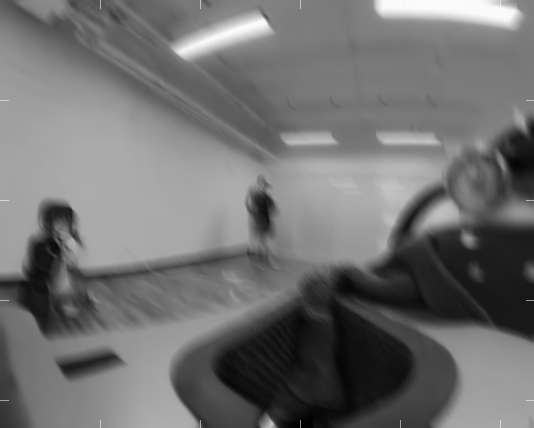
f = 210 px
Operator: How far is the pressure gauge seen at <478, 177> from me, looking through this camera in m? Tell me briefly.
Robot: 0.07 meters.
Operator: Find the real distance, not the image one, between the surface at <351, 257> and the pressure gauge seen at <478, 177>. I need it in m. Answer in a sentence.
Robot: My estimate is 5.07 meters.
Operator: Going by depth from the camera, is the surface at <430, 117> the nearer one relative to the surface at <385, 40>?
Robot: No
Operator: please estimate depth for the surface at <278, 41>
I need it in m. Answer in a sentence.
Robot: It's roughly 2.61 meters from the lens.
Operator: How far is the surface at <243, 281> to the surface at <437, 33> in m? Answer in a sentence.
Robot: My estimate is 4.60 meters.
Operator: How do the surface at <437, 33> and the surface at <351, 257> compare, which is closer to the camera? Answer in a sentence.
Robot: The surface at <437, 33> is nearer.
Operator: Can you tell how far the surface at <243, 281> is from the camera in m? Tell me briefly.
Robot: Maybe 3.39 meters.
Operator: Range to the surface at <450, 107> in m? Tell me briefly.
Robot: Somewhere near 2.89 meters.
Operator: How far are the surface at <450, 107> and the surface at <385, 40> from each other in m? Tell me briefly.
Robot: Roughly 2.23 meters in a straight line.
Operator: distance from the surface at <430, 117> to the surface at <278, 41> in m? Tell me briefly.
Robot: ~3.55 meters
